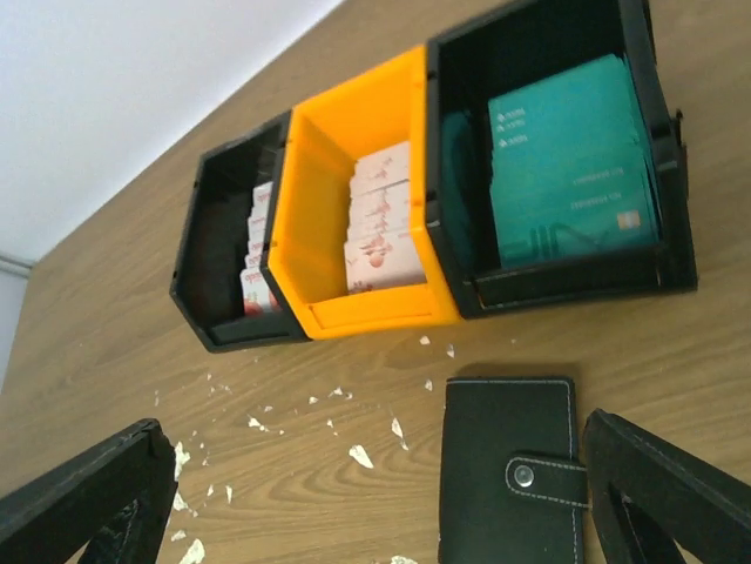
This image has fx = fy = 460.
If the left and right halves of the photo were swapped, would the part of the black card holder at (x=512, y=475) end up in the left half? yes
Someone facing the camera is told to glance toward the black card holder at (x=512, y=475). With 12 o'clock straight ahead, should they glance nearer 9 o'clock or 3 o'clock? 9 o'clock
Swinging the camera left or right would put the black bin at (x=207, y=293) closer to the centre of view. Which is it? left
